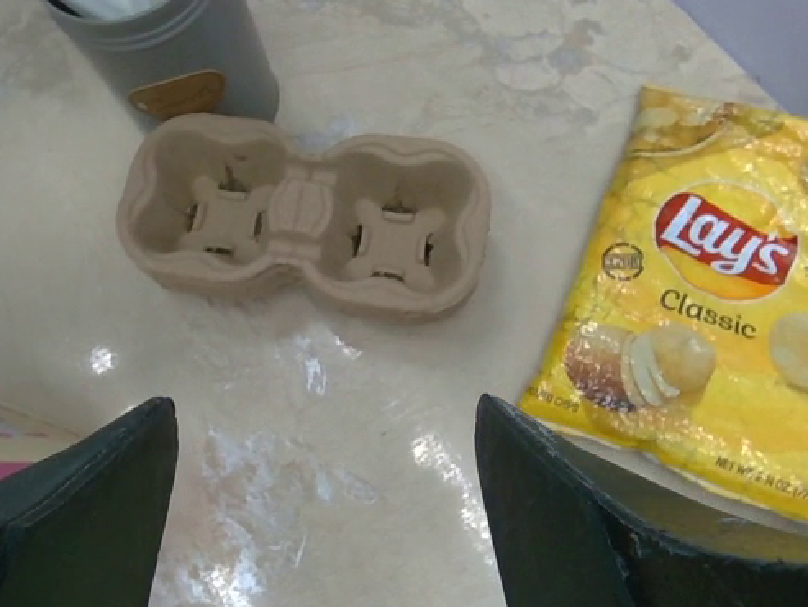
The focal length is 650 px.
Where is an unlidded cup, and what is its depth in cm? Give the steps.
Pixel: (189, 53)
Endpoints: (100, 73), (253, 21)
Apparent size = √((253 − 100)² + (73 − 21)²) = 162 px
Real size ≈ 9.6 cm
Distance from the camera = focal length × real size ÷ apparent size = 650 × 9.6 ÷ 162 = 38.5 cm
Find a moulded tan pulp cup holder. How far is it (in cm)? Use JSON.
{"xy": [228, 212], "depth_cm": 42.0}
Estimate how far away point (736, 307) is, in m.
0.37
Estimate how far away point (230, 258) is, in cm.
40.4
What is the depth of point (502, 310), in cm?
41.4
